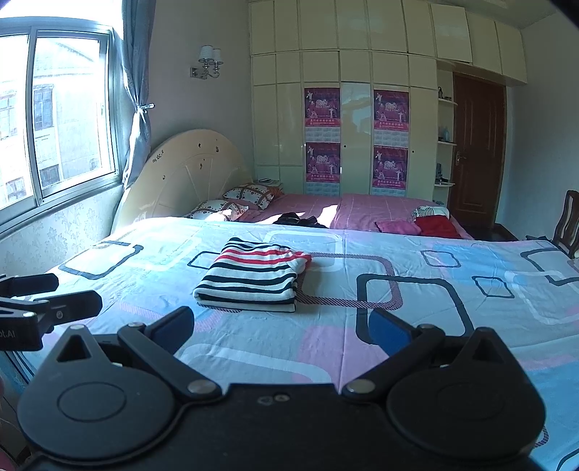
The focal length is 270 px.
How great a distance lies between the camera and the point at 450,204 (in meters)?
3.078

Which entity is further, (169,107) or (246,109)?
(246,109)

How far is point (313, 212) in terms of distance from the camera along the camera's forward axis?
2100 mm

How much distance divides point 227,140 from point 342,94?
4.400 ft

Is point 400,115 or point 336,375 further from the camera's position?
point 400,115

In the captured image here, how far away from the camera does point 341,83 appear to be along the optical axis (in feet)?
8.070

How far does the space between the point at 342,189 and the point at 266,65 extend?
168.8 cm

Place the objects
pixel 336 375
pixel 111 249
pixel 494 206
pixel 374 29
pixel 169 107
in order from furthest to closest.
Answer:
pixel 494 206 → pixel 374 29 → pixel 169 107 → pixel 111 249 → pixel 336 375

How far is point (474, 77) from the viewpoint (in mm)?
2254

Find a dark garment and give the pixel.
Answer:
(297, 220)

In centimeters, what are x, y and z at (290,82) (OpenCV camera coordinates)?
(8.0, -180.1, 257.4)

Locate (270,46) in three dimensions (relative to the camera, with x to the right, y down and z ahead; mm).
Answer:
(-145, -2238, 2416)

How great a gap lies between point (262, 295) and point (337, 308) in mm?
159

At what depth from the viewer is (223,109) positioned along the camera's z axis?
2226mm

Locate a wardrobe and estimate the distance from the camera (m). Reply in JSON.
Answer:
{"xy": [355, 109], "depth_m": 2.553}

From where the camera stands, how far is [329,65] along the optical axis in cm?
238.9

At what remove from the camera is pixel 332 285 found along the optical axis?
2.028 feet

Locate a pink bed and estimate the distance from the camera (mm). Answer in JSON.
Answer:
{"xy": [361, 210], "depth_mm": 1931}

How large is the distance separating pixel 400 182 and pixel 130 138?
2639 mm

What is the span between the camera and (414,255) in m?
0.739
